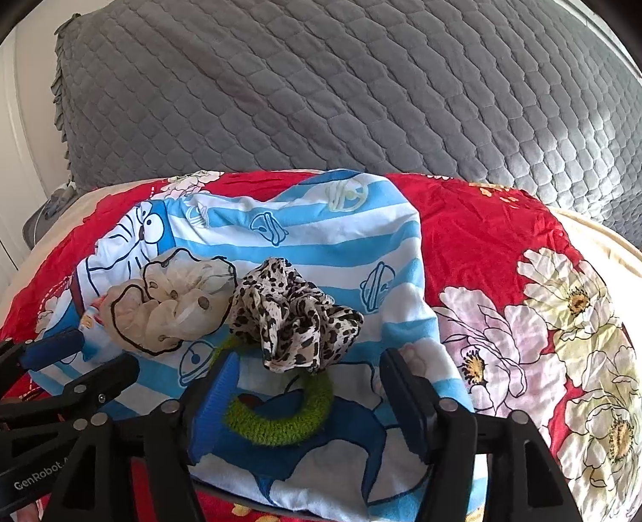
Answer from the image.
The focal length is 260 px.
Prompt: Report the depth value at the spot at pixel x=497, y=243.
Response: The camera is 22.7 cm from the spot at pixel x=497, y=243.

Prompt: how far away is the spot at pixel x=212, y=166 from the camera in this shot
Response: Its depth is about 45.6 cm.

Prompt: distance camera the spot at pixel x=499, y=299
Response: I'd estimate 18.1 cm.

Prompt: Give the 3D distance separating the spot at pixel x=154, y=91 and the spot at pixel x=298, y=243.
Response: About 47.1 cm, straight-line.

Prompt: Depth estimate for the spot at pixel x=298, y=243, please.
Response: I'd estimate 23.0 cm.

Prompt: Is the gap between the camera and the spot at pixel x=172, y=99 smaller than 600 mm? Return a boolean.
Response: true

